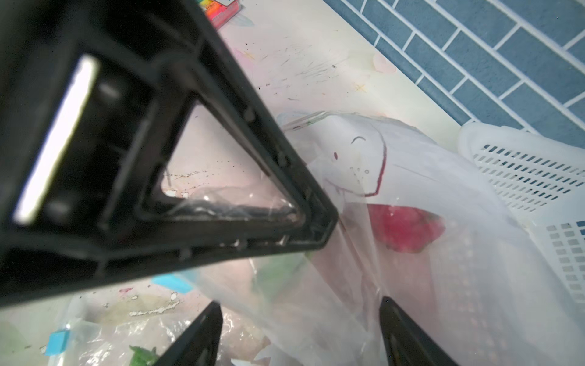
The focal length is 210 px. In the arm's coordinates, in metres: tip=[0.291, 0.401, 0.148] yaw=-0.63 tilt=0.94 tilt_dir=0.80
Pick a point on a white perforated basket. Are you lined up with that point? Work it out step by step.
White perforated basket: at (533, 168)
Where the gripper would land if it went straight down: (271, 303)
Offset right in the picture ~ 0.307 m
Offset up in the picture ~ 0.142 m
Picture right, in the arm's axes = (cos(yaw), sin(yaw)) = (cos(-0.63), sin(-0.63)) = (0.808, -0.589)
Picture up, in the arm's axes = (-sin(yaw), cos(yaw)) = (0.589, 0.808)
Move = offset right * picture right + offset up * picture up = 0.307 * (0.808, -0.589) + 0.142 * (0.589, 0.808) = (0.332, -0.066) m
Target = tip + move = (0.291, 0.401) + (0.332, -0.066) = (0.623, 0.335) m
Length of the move = sqrt(0.332**2 + (-0.066)**2) = 0.338 m
Lined up (within 0.02 m)? 0.338 >= 0.02, so no
